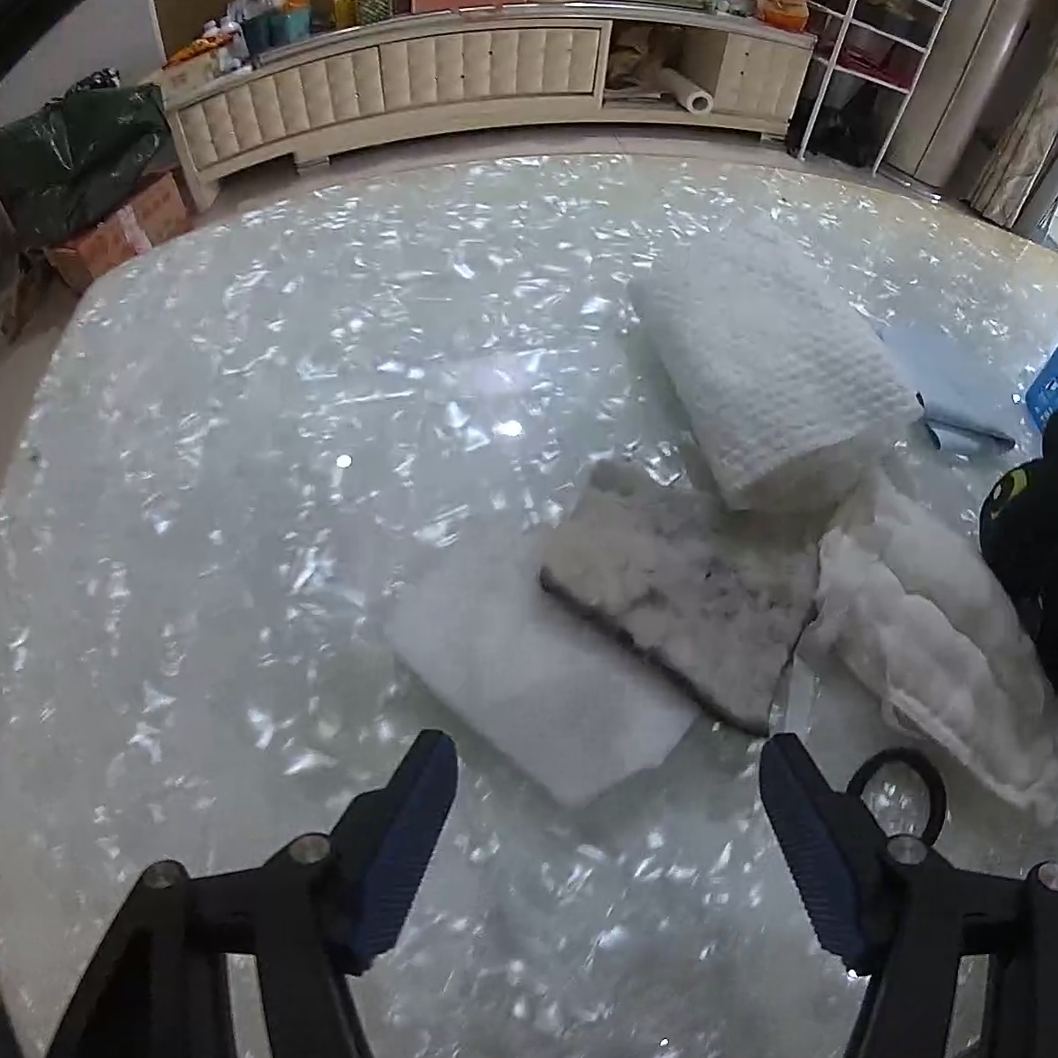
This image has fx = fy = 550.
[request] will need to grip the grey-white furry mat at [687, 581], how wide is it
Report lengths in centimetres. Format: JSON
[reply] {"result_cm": 9.6}
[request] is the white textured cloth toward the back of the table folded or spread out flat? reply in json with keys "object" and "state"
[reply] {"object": "white textured cloth", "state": "folded"}
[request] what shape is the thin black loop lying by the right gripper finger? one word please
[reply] ring
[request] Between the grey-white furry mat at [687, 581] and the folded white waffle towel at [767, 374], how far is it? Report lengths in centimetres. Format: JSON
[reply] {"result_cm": 8.5}
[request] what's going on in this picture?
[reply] a black two-fingered gripper is held open over a shiny, pearly-looking table with several cloths and pads on it, with a long cream cabinet in the background.
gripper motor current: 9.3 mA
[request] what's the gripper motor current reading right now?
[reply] 9.3 mA
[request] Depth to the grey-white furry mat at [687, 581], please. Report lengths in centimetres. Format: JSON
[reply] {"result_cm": 19.0}
